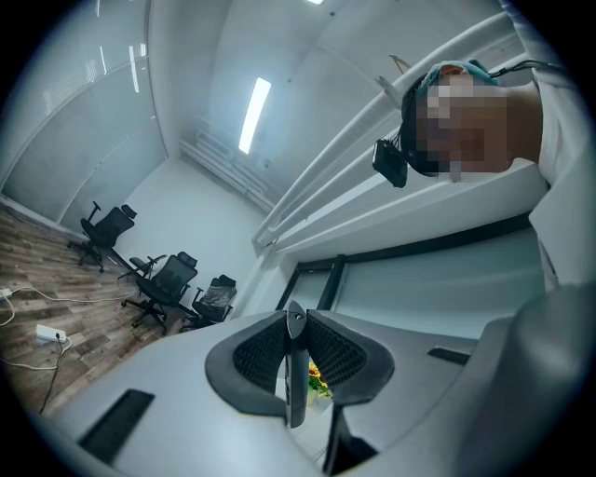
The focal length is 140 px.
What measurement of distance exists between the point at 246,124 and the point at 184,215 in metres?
2.077

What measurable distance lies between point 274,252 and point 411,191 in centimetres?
251.8

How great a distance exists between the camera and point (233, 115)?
194.2cm

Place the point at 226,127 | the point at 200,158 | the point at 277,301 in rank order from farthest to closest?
the point at 200,158
the point at 226,127
the point at 277,301

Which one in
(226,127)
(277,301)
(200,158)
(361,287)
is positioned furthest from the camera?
(200,158)

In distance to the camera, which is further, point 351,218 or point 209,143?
point 209,143

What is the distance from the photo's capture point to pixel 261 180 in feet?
9.303

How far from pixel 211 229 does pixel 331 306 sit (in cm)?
262.1

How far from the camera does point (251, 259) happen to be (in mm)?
2905

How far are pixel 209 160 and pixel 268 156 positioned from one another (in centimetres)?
125.1

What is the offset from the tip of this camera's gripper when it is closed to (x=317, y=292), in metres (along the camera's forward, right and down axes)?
(1.420, 0.224, 0.548)

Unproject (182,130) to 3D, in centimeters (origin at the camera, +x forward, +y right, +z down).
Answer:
(204.1, -240.4, -229.8)

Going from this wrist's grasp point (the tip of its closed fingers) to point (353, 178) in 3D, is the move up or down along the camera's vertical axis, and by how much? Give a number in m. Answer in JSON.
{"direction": "up", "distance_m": 0.465}

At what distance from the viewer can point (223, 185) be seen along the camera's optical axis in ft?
9.577

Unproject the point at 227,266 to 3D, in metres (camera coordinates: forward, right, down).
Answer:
(2.631, -1.379, 0.558)

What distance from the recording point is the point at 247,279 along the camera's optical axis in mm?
2420

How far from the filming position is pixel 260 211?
3.215 m

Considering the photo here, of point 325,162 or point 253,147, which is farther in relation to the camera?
point 253,147

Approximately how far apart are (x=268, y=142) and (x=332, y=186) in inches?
74.76

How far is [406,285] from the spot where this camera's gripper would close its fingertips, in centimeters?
100.1

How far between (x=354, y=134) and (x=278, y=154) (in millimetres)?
2005

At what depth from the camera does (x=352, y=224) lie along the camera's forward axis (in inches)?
42.40

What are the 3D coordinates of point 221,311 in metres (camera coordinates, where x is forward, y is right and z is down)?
(2.127, -1.314, 1.267)

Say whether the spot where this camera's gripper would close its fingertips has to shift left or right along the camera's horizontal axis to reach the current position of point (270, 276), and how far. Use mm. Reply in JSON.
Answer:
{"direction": "left", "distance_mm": 410}

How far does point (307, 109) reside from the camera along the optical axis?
58.58 inches

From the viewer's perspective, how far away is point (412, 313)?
0.635m

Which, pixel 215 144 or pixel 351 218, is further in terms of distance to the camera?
pixel 215 144
